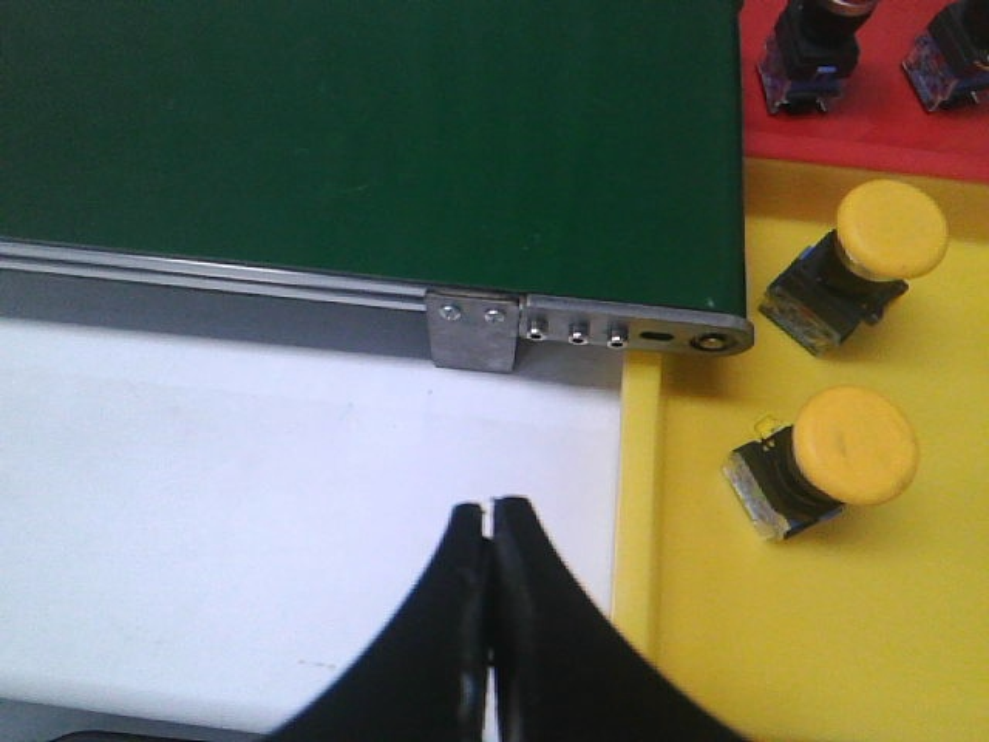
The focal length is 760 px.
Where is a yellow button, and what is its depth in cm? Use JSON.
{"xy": [856, 452], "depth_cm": 23.6}
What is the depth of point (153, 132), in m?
0.278
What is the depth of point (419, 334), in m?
0.328
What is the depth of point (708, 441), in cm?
31.4
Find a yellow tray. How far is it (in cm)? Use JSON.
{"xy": [839, 633], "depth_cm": 28.7}
